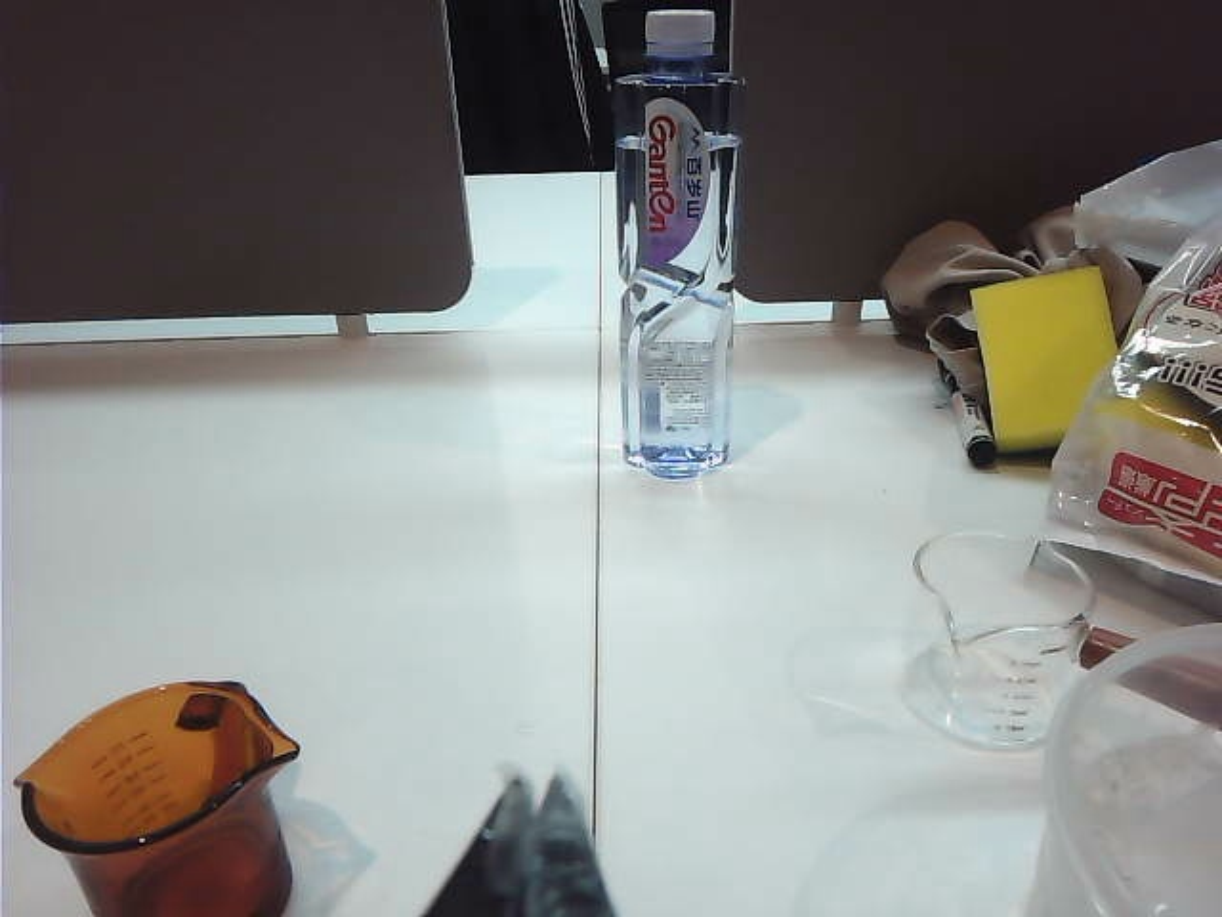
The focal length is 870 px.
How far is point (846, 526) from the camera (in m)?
0.440
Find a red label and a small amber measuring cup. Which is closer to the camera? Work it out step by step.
Red label: at (1148, 491), depth ≈ 36.4 cm
Small amber measuring cup: at (149, 797), depth ≈ 26.1 cm
Comparison: 26.1 < 36.4
Closer to the camera: small amber measuring cup
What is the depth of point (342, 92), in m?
0.608
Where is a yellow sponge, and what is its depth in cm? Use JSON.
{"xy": [1045, 325], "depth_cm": 49.1}
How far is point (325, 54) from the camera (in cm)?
59.6
